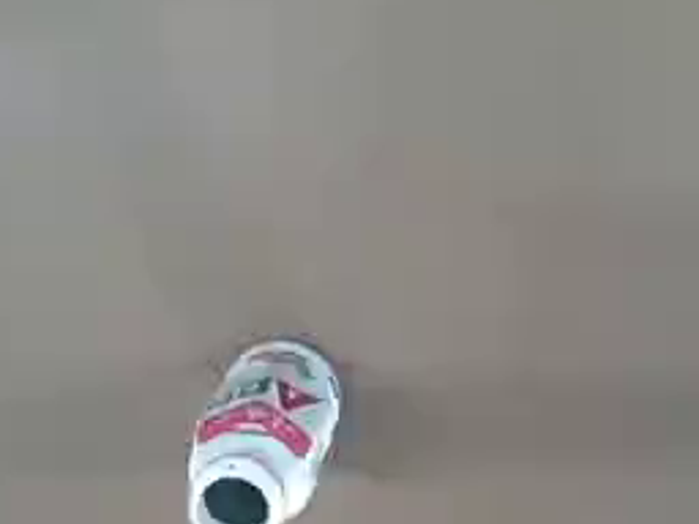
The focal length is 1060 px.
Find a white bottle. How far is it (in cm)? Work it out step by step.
Pixel: (260, 443)
Edges: (196, 424), (320, 468)
Size in pixels = √((320 - 196)² + (468 - 424)²) = 132 px
True size ≈ 6.0 cm
Distance from the camera = focal length × true size / size in pixels = 1060 × 6.0 / 132 = 48.2 cm
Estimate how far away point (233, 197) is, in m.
0.60
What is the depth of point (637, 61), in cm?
57.2
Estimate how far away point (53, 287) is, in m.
0.61
